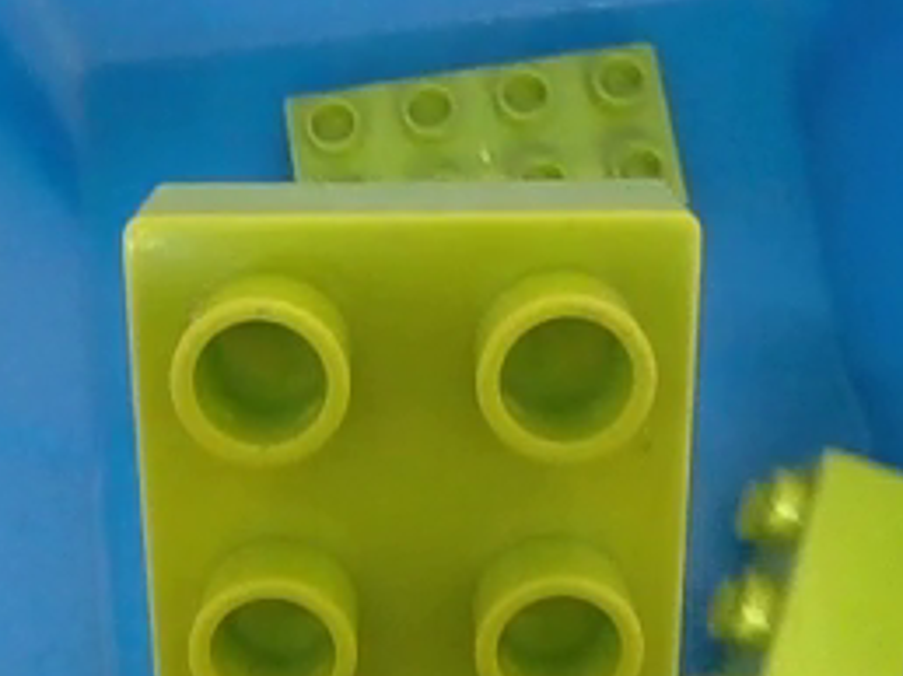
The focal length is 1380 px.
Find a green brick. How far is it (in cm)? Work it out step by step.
Location: (586, 113)
Endpoints: (288, 105), (669, 122)
Size in pixels = sqrt((669 - 288)^2 + (122 - 105)^2) = 381 px
Actual size ≈ 6.4 cm
Depth = focal length * actual size / size in pixels = 1380 * 6.4 / 381 = 23.2 cm
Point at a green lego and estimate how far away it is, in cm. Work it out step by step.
Location: (414, 394)
Endpoints: (159, 668), (677, 668)
Size in pixels = 677 - 159 = 518 px
Actual size ≈ 3.1 cm
Depth = focal length * actual size / size in pixels = 1380 * 3.1 / 518 = 8.3 cm
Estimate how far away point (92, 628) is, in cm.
21.2
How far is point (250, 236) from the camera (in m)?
0.075
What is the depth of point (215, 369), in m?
0.077
